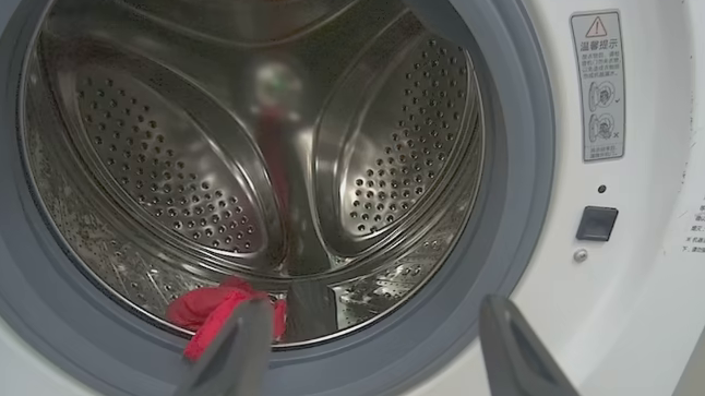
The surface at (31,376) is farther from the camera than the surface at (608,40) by 4.1 cm.
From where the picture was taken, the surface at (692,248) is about 30.7 cm away.
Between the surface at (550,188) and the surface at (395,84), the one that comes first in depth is the surface at (550,188).
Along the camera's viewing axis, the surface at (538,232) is 30.9 cm out.
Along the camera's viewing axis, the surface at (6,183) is 29.2 cm out.
